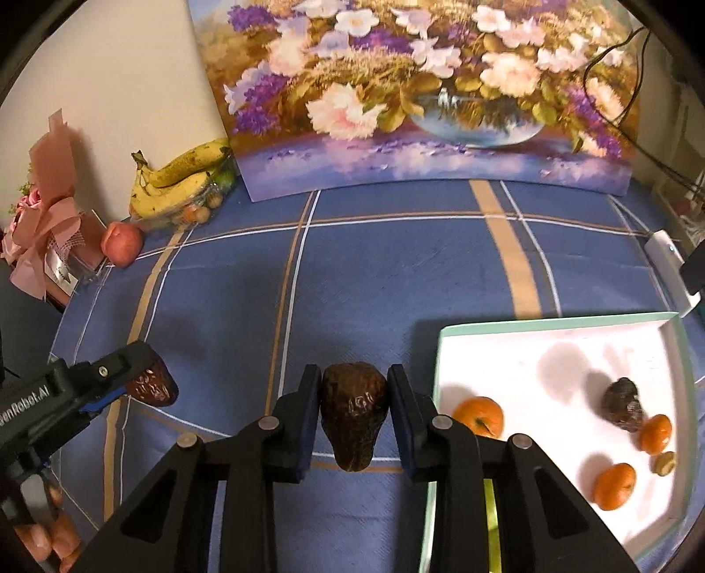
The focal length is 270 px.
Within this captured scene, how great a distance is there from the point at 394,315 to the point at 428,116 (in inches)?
8.97

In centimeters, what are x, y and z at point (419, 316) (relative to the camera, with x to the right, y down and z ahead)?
(5.4, 1.0, 21.2)

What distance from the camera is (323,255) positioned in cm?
26.4

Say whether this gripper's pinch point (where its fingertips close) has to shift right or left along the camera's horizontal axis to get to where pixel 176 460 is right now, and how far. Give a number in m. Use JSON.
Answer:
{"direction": "left", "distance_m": 0.051}

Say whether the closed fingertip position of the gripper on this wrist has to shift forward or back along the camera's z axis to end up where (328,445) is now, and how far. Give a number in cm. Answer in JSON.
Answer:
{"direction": "forward", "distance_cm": 4.8}

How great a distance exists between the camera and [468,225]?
0.25 metres

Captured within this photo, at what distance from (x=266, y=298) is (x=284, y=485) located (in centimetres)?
16.8

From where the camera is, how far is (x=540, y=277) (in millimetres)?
201

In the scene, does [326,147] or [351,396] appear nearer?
[351,396]

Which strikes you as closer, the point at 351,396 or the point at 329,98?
the point at 351,396

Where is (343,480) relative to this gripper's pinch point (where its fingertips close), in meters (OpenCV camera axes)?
(-0.007, 0.088, 0.032)

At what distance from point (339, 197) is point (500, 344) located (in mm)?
242

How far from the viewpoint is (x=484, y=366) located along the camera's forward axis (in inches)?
7.12

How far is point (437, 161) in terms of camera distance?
282 mm

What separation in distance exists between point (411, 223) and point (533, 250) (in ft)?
0.42

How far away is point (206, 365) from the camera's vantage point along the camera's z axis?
0.23 metres

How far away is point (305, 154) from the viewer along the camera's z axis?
293 mm

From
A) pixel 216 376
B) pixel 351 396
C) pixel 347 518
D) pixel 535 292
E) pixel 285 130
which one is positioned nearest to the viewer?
pixel 351 396

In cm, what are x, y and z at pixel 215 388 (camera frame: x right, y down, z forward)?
(-12.2, 7.7, 21.4)

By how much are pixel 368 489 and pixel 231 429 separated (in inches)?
4.73

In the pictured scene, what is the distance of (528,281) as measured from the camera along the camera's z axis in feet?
0.66

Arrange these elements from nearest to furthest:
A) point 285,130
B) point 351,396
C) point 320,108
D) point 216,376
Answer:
point 351,396 < point 216,376 < point 320,108 < point 285,130

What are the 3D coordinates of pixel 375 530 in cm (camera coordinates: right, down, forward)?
(1.6, 15.7, 13.7)

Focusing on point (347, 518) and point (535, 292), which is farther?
point (535, 292)

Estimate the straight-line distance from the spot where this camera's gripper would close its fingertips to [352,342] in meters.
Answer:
0.08

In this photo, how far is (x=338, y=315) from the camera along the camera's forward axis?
8.94 inches

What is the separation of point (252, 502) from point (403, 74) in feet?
1.12
